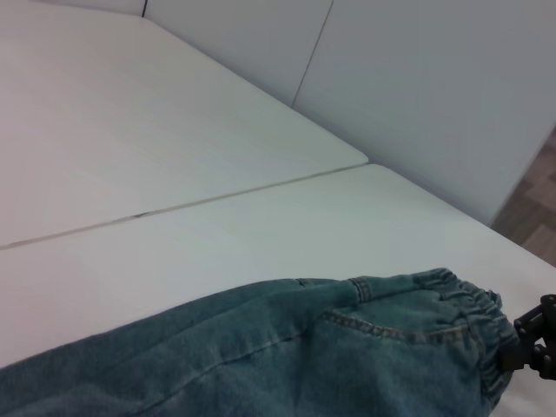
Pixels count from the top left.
How far back from the lens is point <311, 328>, in centimeters?
40 cm

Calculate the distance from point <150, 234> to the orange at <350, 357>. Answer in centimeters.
Not in frame

How far from the camera would you say the shorts at <304, 356> is, in centimeters?
38 cm

